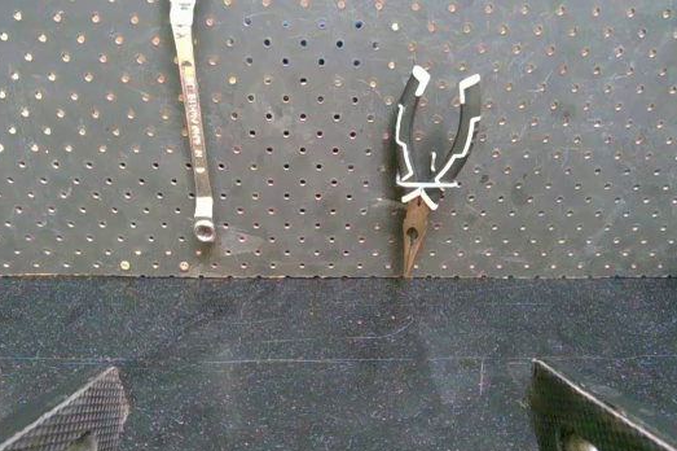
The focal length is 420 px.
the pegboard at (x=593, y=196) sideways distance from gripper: Right by 8.6 in.
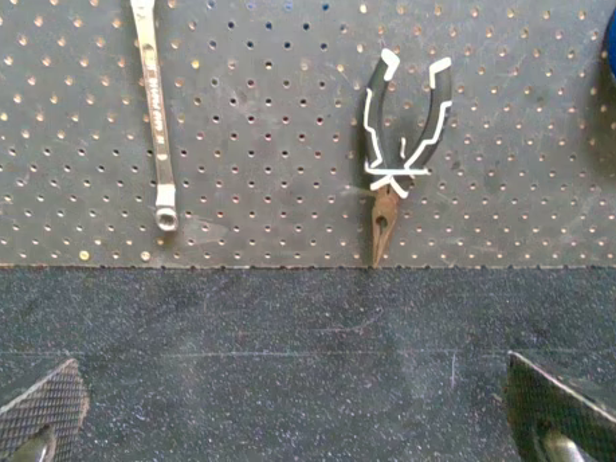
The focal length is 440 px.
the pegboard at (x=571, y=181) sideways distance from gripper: Right by 8.6 in.
